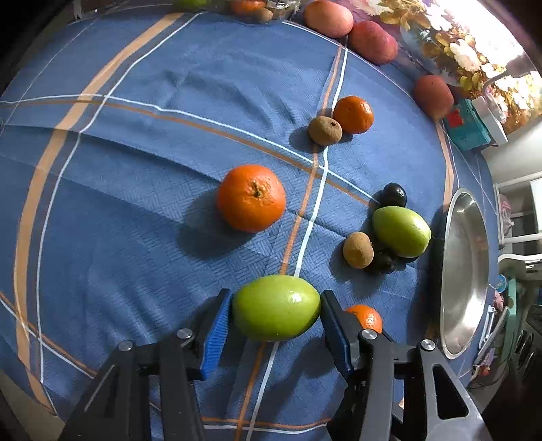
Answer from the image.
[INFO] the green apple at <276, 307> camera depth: 9.7 centimetres
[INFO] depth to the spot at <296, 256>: 14.0 centimetres
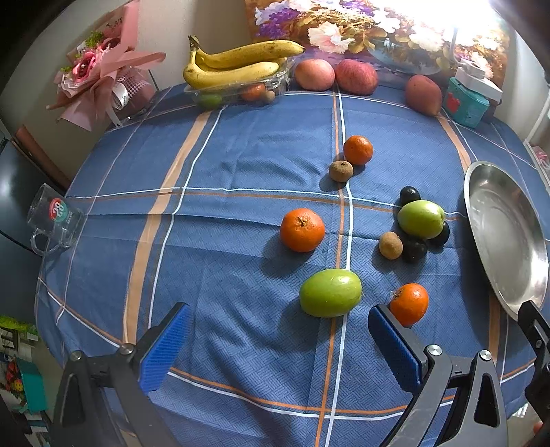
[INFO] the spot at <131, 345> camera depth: 6.4 centimetres
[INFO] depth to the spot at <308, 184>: 22.6 centimetres
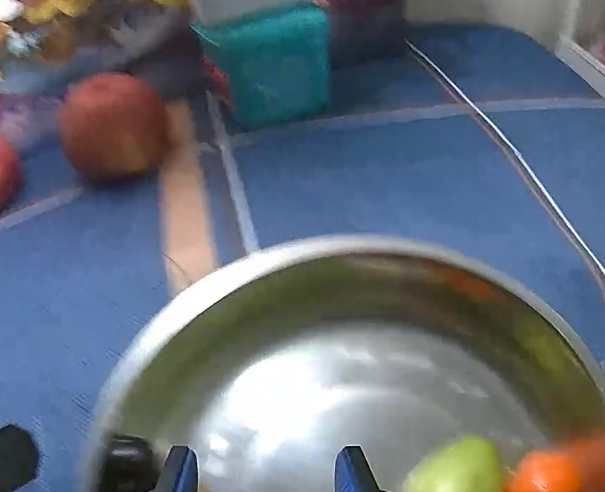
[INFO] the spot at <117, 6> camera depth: 28.4 centimetres
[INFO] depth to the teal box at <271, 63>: 27.3 centimetres
